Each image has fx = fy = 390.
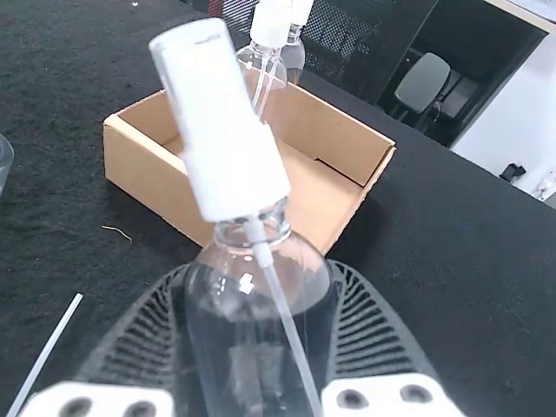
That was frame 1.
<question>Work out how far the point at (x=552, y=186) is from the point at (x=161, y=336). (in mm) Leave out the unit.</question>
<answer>1266</answer>
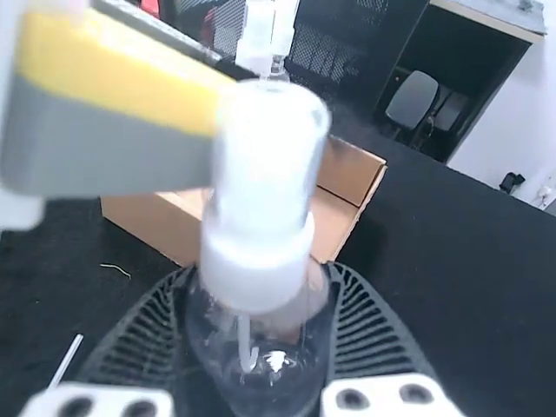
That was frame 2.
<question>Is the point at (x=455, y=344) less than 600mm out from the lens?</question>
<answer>yep</answer>
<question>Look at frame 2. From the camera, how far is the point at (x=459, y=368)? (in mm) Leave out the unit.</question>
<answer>245</answer>
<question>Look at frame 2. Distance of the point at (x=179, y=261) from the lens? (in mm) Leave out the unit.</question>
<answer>261</answer>
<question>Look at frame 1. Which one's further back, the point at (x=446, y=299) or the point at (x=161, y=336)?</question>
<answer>point at (x=446, y=299)</answer>
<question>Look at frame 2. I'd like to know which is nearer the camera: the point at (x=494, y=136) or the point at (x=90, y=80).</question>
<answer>point at (x=90, y=80)</answer>
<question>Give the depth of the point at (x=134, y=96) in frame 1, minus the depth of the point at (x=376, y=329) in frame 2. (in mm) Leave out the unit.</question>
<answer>237</answer>
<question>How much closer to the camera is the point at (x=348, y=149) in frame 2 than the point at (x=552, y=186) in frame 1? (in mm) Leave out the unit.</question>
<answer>765</answer>
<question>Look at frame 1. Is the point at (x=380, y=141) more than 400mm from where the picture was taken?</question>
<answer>nope</answer>
